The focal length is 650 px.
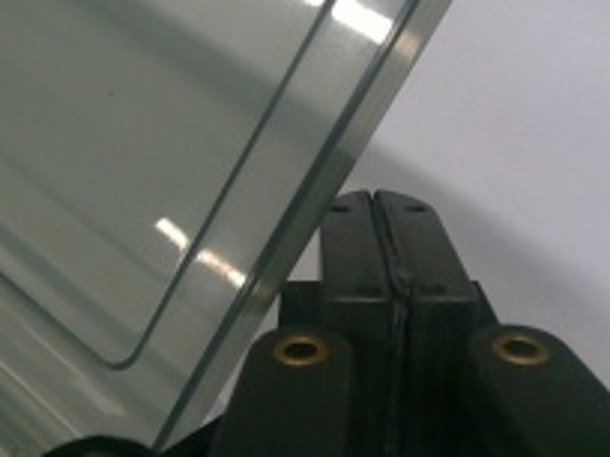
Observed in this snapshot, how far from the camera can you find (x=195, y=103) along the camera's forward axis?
0.518ft

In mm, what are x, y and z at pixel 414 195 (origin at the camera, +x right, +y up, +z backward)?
(25, 8, -146)

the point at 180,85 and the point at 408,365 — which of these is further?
the point at 180,85

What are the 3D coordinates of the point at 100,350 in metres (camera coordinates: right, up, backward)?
(-0.039, -0.023, -0.126)

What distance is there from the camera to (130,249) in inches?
5.63

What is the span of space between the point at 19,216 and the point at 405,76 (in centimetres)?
9.5

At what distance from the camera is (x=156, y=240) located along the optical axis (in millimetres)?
146

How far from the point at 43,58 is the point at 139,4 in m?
0.03

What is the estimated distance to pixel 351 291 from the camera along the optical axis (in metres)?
0.08

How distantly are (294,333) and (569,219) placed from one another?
3.54 inches

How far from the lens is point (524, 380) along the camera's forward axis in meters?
0.07

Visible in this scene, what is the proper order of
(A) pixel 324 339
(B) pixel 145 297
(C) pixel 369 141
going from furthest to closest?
(C) pixel 369 141 > (B) pixel 145 297 > (A) pixel 324 339

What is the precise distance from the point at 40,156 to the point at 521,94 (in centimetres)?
11.6

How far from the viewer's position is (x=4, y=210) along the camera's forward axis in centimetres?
14.6

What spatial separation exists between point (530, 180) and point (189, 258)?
7.8cm

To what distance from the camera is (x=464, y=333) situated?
7.7 centimetres

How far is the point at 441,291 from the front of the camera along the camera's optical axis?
0.08 m

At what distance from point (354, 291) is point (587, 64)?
0.11 meters

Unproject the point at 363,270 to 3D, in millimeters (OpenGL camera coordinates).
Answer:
(8, -5, -84)

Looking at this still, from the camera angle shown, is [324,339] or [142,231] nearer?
[324,339]

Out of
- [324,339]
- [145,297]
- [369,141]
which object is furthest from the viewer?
[369,141]

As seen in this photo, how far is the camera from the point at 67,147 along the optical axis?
15.6cm

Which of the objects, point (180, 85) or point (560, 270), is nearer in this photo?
point (560, 270)
